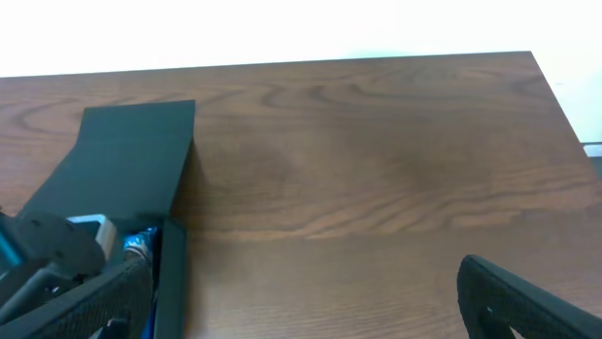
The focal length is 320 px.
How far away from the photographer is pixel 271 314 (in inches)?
16.99

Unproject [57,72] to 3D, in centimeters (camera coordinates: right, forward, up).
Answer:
(-47.7, 60.8, 19.1)

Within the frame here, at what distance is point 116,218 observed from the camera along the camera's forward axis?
0.40 metres

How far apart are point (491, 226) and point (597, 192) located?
0.20 meters

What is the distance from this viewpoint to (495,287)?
0.07 metres

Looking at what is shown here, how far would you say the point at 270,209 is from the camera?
19.50 inches

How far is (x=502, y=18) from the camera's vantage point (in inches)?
23.07

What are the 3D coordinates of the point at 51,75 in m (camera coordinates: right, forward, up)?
(-0.484, 0.603, 0.183)

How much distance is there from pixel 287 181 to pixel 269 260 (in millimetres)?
129

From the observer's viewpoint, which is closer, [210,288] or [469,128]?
[210,288]

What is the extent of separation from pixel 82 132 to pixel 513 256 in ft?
2.40

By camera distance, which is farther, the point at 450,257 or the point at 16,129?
the point at 16,129

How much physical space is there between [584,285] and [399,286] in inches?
10.46

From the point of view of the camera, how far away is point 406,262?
18.22 inches

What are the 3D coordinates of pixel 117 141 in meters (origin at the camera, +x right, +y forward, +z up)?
(-0.315, 0.539, 0.049)

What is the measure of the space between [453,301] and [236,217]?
0.34m

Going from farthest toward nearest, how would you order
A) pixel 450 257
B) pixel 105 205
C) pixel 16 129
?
pixel 16 129, pixel 450 257, pixel 105 205

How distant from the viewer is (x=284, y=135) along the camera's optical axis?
552 mm

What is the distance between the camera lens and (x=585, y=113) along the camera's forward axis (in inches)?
33.79

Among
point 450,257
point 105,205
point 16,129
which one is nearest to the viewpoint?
point 105,205

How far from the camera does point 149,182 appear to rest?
17.91 inches

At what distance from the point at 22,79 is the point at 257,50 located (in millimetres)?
456
